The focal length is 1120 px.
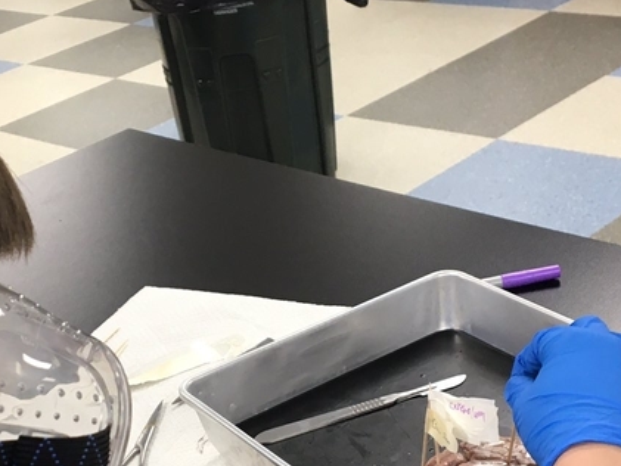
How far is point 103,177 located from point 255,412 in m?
0.61

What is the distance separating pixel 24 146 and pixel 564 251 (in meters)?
2.48

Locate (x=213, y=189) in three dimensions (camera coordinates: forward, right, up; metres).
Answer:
(1.38, -0.12, 0.05)

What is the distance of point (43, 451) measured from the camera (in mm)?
564

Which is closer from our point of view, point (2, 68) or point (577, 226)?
point (577, 226)

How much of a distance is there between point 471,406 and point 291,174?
564mm

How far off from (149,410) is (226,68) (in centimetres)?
158

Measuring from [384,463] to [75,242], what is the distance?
584 mm

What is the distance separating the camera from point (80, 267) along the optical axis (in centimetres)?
124

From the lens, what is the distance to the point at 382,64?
3.61 meters

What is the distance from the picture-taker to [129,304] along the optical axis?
114 cm

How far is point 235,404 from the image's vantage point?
0.93 m

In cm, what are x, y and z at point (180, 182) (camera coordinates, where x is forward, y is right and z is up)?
(141, -16, 6)

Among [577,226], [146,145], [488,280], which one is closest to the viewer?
[488,280]

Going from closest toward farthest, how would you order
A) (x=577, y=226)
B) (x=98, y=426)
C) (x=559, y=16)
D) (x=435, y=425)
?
(x=98, y=426)
(x=435, y=425)
(x=577, y=226)
(x=559, y=16)

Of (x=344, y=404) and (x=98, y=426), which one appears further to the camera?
(x=344, y=404)

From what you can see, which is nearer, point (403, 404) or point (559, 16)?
point (403, 404)

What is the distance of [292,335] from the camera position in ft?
3.09

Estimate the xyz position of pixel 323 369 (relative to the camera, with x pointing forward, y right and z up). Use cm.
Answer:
(97, 1, -12)

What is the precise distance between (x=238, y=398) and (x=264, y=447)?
0.40 ft

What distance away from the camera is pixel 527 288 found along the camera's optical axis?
103 cm

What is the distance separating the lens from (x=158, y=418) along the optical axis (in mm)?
969

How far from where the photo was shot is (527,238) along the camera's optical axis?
3.70 ft
